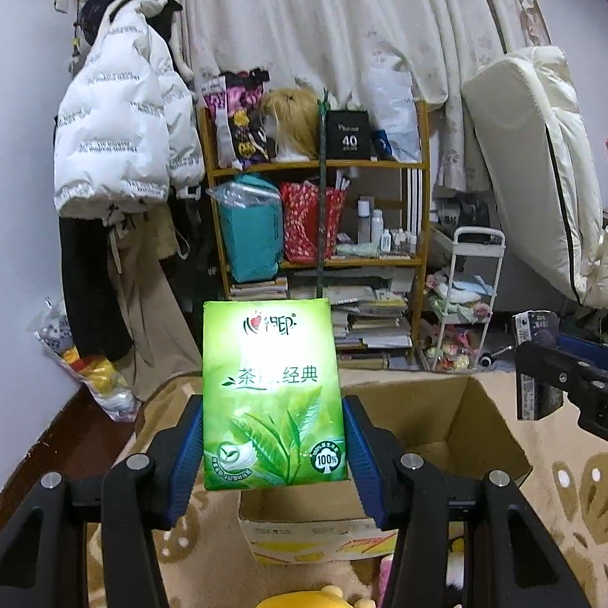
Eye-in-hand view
Q1. What does the green tissue pack measure across? Tell me briefly.
A1. About 5 cm.

Q2. How far does the camera sit from the green tissue pack? Tell me briefly.
A2. 11 cm or so.

Q3. Compute the depth of the open brown cardboard box in camera coordinates. Tell me briefly.
A3. That's 32 cm.

